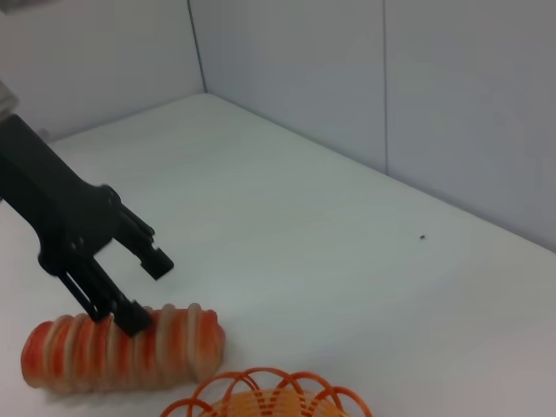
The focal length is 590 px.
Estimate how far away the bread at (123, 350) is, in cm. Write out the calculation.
Real size ≈ 15.6 cm
Opposite edges: (21, 362), (224, 340)
Size in pixels = √((224 − 21)² + (362 − 340)²) = 204 px
Distance = focal length × real size ÷ size in pixels = 590 × 15.6 ÷ 204 = 45.1 cm
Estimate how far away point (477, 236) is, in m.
0.552
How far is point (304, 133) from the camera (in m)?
0.808
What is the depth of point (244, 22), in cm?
83.6
